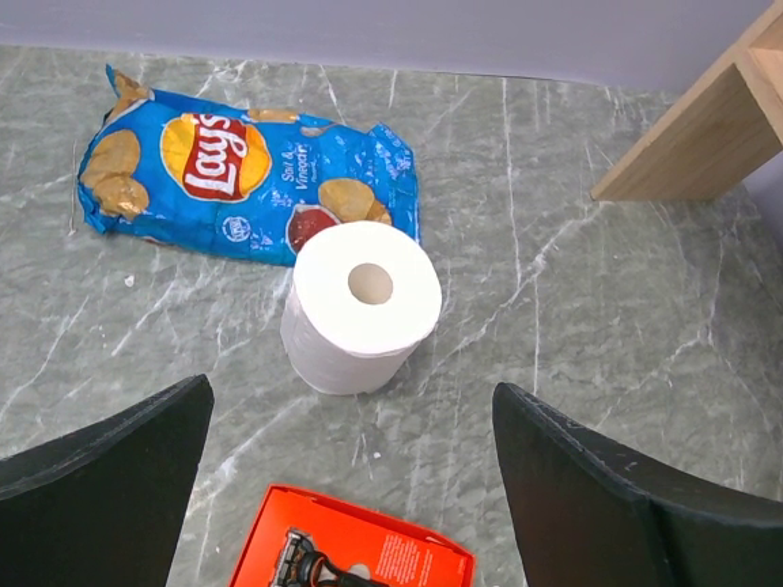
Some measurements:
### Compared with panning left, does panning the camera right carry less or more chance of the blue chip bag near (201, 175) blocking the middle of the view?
less

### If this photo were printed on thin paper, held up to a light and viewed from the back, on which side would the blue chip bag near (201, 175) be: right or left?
right

